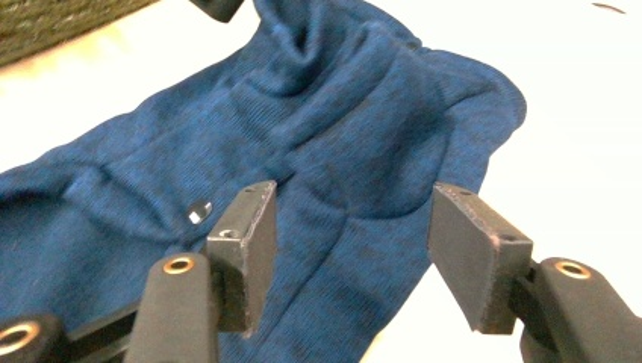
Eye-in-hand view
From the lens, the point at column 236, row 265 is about 0.071 m away.
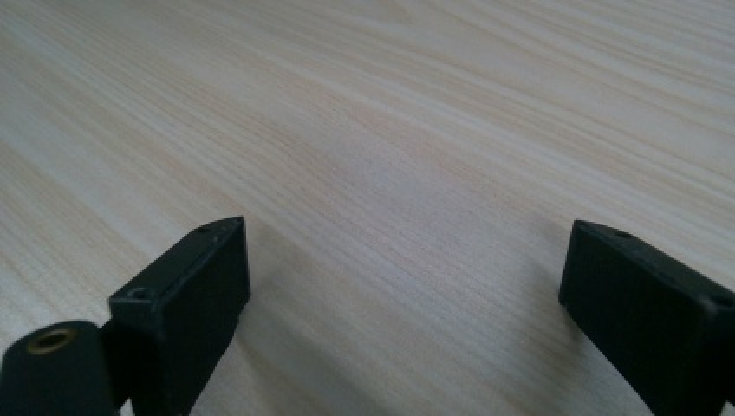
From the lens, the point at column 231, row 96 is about 0.138 m away.
